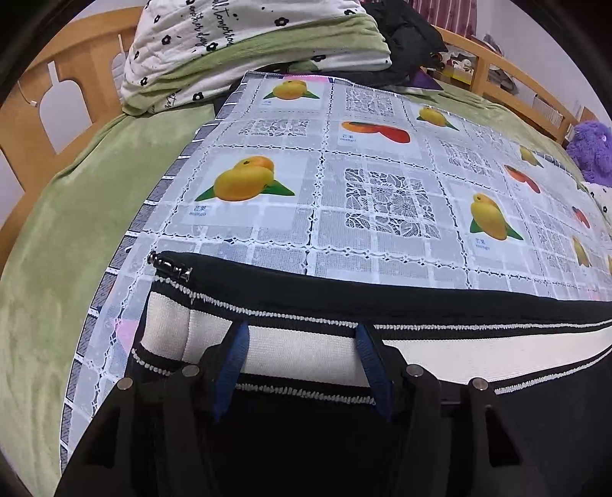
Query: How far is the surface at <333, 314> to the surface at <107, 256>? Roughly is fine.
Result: 8 inches.
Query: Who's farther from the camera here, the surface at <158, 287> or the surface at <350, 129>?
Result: The surface at <350, 129>.
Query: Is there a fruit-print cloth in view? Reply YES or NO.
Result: YES.
